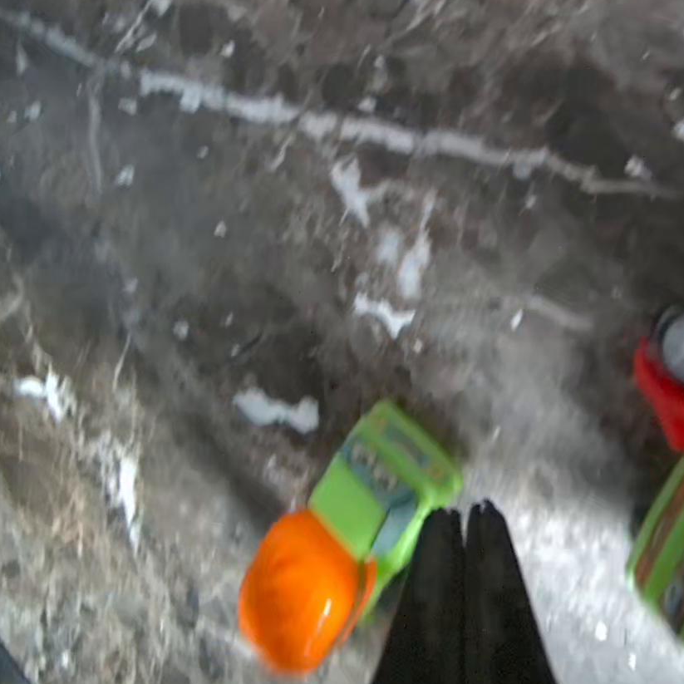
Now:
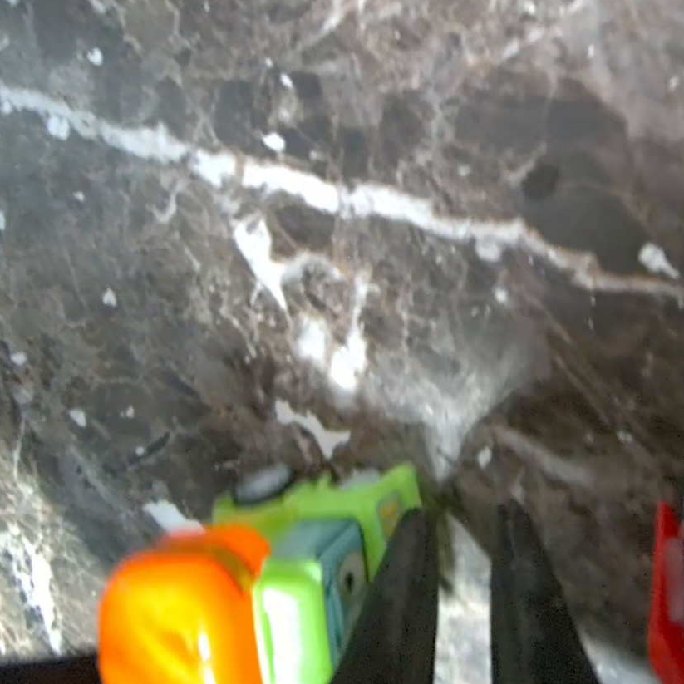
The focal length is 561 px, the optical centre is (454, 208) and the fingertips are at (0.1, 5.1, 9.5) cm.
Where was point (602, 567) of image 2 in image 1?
[601, 391]
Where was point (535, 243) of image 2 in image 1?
[555, 163]
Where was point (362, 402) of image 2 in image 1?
[424, 290]
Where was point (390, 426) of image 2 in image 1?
[445, 306]
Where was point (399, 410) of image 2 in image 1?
[453, 293]
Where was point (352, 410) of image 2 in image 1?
[416, 297]
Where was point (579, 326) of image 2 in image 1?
[585, 218]
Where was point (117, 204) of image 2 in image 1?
[234, 157]
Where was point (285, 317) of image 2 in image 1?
[366, 232]
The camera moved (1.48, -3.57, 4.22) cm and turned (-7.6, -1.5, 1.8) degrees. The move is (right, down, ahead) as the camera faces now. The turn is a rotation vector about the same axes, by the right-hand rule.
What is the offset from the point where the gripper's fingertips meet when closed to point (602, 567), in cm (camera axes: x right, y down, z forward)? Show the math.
Match in image 1: (601, 391)
Lens distortion: small
With the camera's turn undone = (601, 391) rotated by (7.6, 1.5, -1.8) degrees = (616, 308)
Disparity in y = 308 − 567 = -259 px
Pixels from centre = 308 − 208 = 100 px
Depth = (focal length × move down − pixels from centre × move ahead) ÷ disparity = (561 × (-3.57) − 100 × 4.22) ÷ (-259) = (-2002.77 − 422) ÷ (-259) = -2424.77 ÷ (-259) = 9.4 cm
Right of the camera ≈ 2.5 cm
Down from the camera ≈ 5.6 cm
From the fingertips = (right, down, depth) − fingertips = (2.5, 5.6, 9.4) − (0.1, 5.1, 9.5) = (2.4, 0.5, -0.1) cm
Between the fingers? maybe
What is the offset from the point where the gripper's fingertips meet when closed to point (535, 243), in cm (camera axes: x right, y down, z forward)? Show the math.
Match in image 1: (555, 163)
Lens distortion: small
With the camera's turn undone = (555, 163) rotated by (7.6, 1.5, -1.8) degrees = (570, 83)
Disparity in y = 83 − 243 = -160 px
Pixels from centre = 83 − 208 = -125 px
Depth = (focal length × move down − pixels from centre × move ahead) ÷ disparity = (561 × (-3.57) − (-125) × 4.22) ÷ (-160) = (-2002.77 − (-527.5)) ÷ (-160) = -1475.27 ÷ (-160) = 9.2 cm
Right of the camera = (x − centre x) × depth ÷ focal length = (535 − 454) × 9.2 ÷ 561 = 1.3 cm
Down from the camera = (y − centre y) × depth ÷ focal length = (243 − 208) × 9.2 ÷ 561 = 0.6 cm
From the fingertips = (right, down, depth) − fingertips = (1.3, 0.6, 9.2) − (0.1, 5.1, 9.5) = (1.2, -4.5, -0.3) cm
Between the fingers? no
